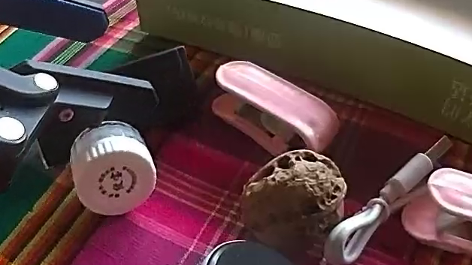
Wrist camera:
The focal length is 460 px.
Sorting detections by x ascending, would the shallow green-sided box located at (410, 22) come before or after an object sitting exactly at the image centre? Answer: After.
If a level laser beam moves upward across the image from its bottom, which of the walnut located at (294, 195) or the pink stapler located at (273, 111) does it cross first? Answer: The walnut.
